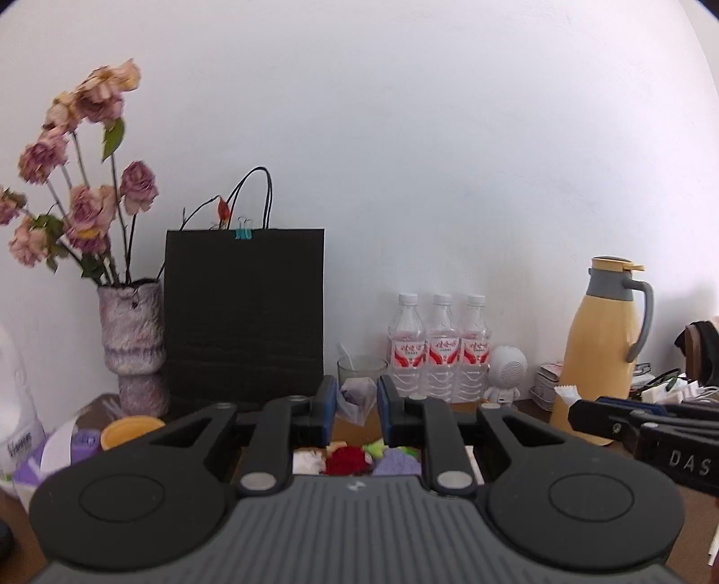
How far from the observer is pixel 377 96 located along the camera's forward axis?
1.776 feet

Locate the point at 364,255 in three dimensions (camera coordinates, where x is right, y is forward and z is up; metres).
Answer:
(0.011, 0.586, 0.079)

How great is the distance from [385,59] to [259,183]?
347 millimetres

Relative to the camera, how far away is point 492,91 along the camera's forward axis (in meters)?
0.551

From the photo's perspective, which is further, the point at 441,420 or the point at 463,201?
the point at 463,201

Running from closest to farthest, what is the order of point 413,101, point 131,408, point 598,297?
point 598,297, point 131,408, point 413,101

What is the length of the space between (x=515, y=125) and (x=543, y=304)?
1.242 ft

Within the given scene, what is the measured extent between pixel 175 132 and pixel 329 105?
0.994 ft

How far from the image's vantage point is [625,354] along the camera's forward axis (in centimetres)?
40.3

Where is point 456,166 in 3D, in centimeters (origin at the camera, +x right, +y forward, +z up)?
(18.4, 57.3, 25.0)

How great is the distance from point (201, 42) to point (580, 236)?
0.920 metres

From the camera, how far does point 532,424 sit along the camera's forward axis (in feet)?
0.264

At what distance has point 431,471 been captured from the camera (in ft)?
0.206

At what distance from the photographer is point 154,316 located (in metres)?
0.492

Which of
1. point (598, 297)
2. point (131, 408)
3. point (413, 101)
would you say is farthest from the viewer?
point (413, 101)

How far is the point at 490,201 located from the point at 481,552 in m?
0.638

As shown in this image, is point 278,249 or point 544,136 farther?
point 544,136

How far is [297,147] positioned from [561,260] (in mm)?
576

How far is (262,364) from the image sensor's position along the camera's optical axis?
19.09 inches

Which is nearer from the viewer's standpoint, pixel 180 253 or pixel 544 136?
pixel 180 253

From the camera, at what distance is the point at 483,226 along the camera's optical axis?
1.948ft

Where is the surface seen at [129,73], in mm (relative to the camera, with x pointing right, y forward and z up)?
(-271, 259, 271)

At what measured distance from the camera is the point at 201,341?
0.475 metres
